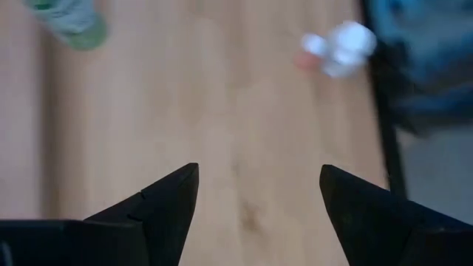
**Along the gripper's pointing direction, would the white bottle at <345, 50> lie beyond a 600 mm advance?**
no

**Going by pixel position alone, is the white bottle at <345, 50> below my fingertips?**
no

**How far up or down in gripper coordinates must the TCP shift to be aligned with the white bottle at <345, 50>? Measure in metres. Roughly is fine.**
up 0.05 m

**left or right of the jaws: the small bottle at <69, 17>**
left

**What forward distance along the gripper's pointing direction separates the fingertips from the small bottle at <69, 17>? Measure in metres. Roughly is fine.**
~0.17 m

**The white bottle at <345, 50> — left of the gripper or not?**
no

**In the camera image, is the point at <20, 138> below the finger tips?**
no

